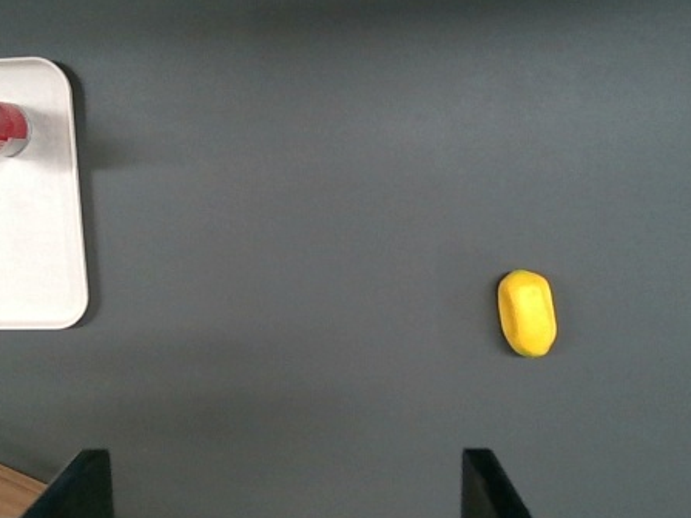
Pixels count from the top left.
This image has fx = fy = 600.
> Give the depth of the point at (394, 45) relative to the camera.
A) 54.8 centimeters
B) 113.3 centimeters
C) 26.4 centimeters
A
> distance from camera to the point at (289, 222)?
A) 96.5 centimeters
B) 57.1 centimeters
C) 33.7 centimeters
B
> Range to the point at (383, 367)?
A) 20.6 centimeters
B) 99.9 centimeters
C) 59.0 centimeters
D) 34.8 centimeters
C
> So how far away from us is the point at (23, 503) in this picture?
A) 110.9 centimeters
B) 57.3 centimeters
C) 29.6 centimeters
B
